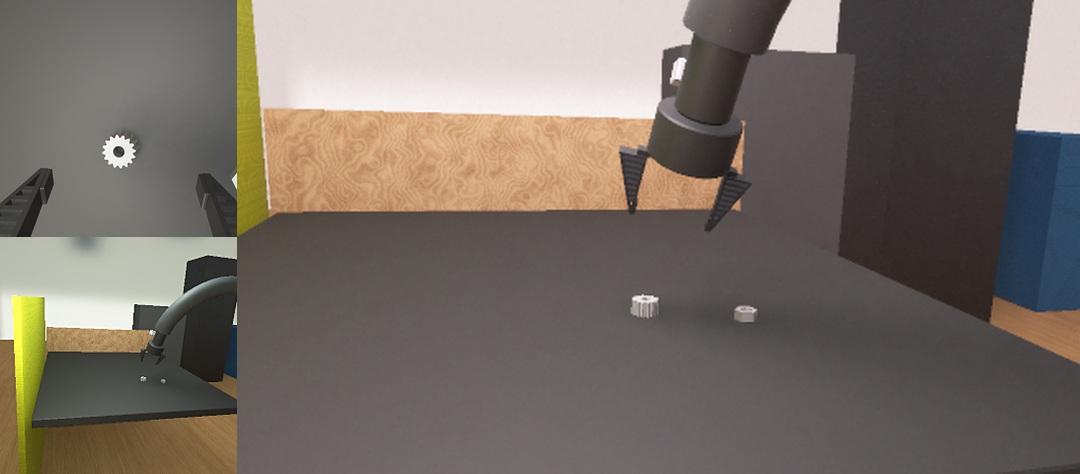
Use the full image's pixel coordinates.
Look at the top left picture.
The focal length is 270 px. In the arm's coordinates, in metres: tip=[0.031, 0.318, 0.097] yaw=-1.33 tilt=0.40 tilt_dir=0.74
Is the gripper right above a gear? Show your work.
Gear: pixel (117, 155)
Going straight down, the gripper lands at: (149, 139)
Gap right in the image ≈ -0.024 m
Gap up in the image ≈ -0.013 m
Image right, in the arm's axes = (cos(yaw), sin(yaw)) = (cos(-1.33), sin(-1.33)) = (0.238, -0.971)
Image up, in the arm's axes = (-sin(yaw), cos(yaw)) = (0.971, 0.238)
Move = gap right * image right + gap up * image up = -0.024 * (0.238, -0.971) + (-0.013) * (0.971, 0.238) = (-0.018, 0.020) m
New position = tip + move = (0.031, 0.318) + (-0.018, 0.020) = (0.013, 0.338) m
Distance to move = sqrt((-0.018)^2 + 0.020^2) = 0.027 m
Lined up (within 0.02 m)? 0.027 >= 0.02, so no
